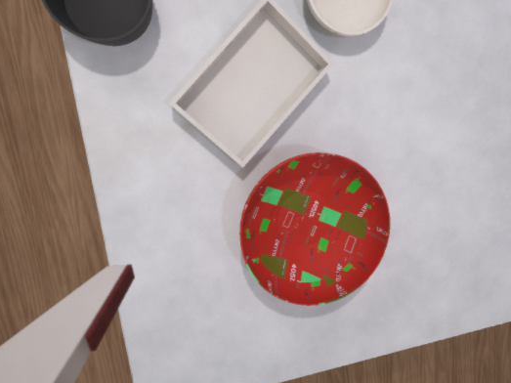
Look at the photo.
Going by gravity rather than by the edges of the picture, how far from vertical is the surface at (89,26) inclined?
Around 90 degrees
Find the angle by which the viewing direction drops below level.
Around 77 degrees
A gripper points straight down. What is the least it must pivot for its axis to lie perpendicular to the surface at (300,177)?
Around 30 degrees
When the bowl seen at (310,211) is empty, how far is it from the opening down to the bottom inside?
Around 0.04m
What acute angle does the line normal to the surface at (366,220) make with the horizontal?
Around 45 degrees
